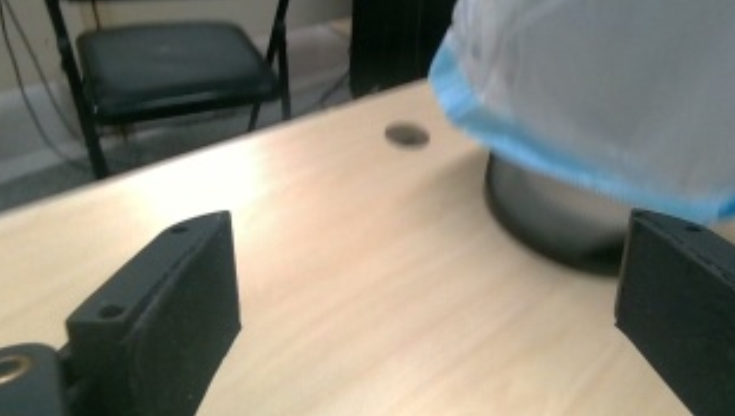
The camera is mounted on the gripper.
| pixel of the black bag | black bag not found |
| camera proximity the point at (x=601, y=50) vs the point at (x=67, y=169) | the point at (x=601, y=50) |
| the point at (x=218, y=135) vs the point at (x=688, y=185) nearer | the point at (x=688, y=185) |
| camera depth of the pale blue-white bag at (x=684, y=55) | 278 millimeters |
